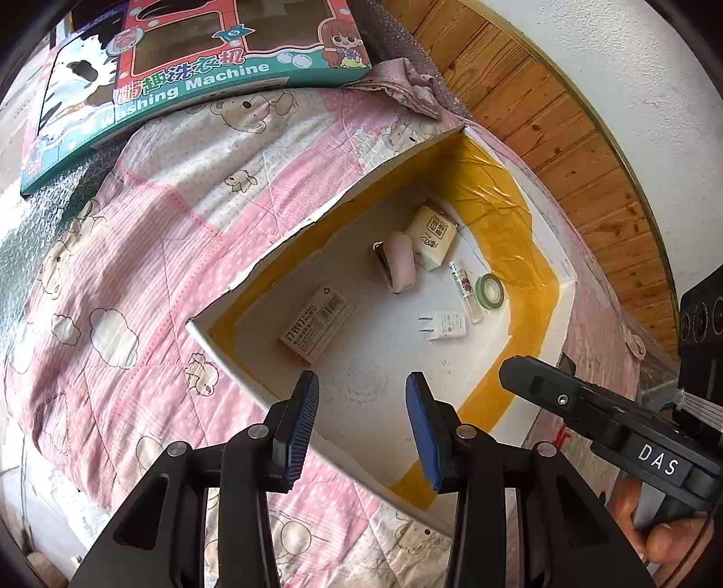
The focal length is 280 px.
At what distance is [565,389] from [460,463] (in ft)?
0.237

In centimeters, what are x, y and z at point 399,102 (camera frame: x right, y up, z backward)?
(6.3, 33.6, -36.7)

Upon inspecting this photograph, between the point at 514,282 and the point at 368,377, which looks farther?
the point at 514,282

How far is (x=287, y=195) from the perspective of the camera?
0.899 ft

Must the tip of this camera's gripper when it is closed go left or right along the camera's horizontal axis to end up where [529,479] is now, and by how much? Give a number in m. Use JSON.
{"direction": "right", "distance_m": 0.050}

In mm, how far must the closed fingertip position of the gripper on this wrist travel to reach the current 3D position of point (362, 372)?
137

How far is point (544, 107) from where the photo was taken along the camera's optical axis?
328 millimetres

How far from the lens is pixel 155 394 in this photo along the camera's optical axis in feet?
0.618

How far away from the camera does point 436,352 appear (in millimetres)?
300

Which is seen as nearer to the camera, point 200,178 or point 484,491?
point 484,491

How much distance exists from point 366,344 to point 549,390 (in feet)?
0.611

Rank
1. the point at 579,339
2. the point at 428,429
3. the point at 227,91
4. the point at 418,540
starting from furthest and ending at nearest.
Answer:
the point at 579,339 > the point at 418,540 > the point at 227,91 > the point at 428,429

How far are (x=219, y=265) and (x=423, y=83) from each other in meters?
0.465

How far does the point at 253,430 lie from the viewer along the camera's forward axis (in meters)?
0.078

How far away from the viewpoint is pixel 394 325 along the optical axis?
0.288 metres

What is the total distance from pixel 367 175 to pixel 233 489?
17.8cm

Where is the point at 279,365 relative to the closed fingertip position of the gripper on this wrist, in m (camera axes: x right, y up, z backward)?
(-0.072, -0.018, -0.106)

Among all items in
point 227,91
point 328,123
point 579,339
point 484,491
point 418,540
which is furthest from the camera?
point 579,339

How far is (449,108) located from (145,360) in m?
0.621

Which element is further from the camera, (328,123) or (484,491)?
(328,123)

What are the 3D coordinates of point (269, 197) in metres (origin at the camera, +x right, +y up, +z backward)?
(-0.096, 0.114, -0.267)

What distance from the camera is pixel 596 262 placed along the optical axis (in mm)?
522

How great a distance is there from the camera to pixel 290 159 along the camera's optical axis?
284 mm

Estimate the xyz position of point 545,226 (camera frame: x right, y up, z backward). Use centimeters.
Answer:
(20.5, 8.9, -25.1)

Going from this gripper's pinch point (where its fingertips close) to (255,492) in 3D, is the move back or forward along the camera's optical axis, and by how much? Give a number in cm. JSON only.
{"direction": "back", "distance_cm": 7.8}

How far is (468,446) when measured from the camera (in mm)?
70

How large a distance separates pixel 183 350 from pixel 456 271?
12.13 inches
